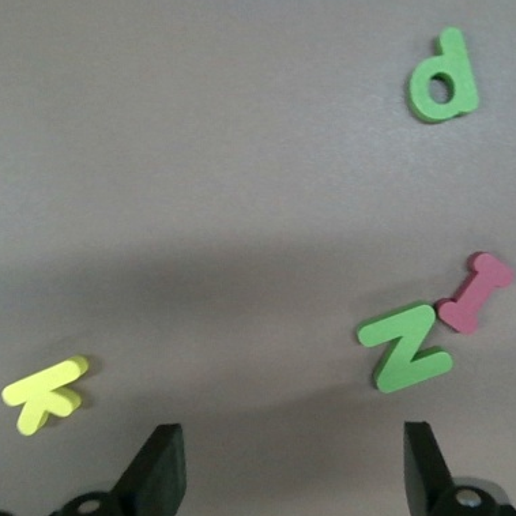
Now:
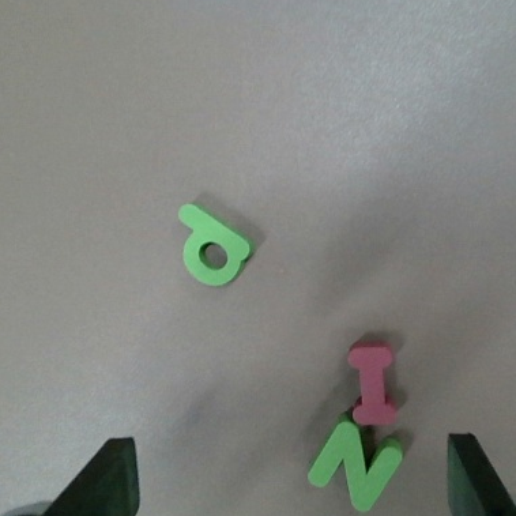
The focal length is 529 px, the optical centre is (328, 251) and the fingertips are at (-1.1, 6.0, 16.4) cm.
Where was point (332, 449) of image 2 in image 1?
[400, 322]
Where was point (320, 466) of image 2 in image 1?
[378, 328]
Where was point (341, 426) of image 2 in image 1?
[423, 308]
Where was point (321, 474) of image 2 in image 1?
[373, 336]
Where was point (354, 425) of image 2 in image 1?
[434, 315]
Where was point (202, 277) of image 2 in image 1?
[418, 97]
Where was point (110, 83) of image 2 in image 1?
out of view
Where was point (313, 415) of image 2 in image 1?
[398, 284]
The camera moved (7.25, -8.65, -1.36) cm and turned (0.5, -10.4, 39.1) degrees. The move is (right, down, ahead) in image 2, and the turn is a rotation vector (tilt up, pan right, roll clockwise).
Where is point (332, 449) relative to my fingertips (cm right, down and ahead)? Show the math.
Same point in image 1: (400, 322)
Lens distortion: small
Without the rotation = (400, 322) rotated by (-0.5, 10.4, -39.1) degrees = (526, 233)
Shift in y = 233 − 449 = -216 px
Pixels from centre = 233 − 251 = -18 px
Depth = (focal length × move down − pixels from centre × move ahead) ÷ shift = (529 × (-8.65) − (-18) × (-1.36)) ÷ (-216) = (-4575.85 − 24.48) ÷ (-216) = -4600.33 ÷ (-216) = 21.3 cm
Right of the camera = (x − centre x) × depth ÷ focal length = (332 − 328) × 21.3 ÷ 529 = 0.2 cm
Down from the camera = (y − centre y) × depth ÷ focal length = (449 − 251) × 21.3 ÷ 529 = 8.0 cm
From the fingertips = (right, down, depth) − fingertips = (0.2, 8.0, 21.3) − (-1.1, 6.0, 16.4) = (1.3, 2.0, 4.9) cm
Between the fingers? no
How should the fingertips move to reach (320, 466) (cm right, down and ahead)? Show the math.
Same point in image 1: (378, 328)
Lens distortion: small
Without the rotation = (378, 328) rotated by (-0.5, 10.4, -39.1) degrees = (512, 252)
Shift in y = 252 − 466 = -214 px
Pixels from centre = 252 − 251 = 1 px
Depth = (focal length × move down − pixels from centre × move ahead) ÷ shift = (529 × (-8.65) − 1 × (-1.36)) ÷ (-214) = (-4575.85 − (-1.36)) ÷ (-214) = -4574.49 ÷ (-214) = 21.4 cm
Right of the camera = (x − centre x) × depth ÷ focal length = (320 − 328) × 21.4 ÷ 529 = -0.3 cm
Down from the camera = (y − centre y) × depth ÷ focal length = (466 − 251) × 21.4 ÷ 529 = 8.7 cm
From the fingertips = (right, down, depth) − fingertips = (-0.3, 8.7, 21.4) − (-1.1, 6.0, 16.4) = (0.8, 2.7, 5.0) cm
Between the fingers? no
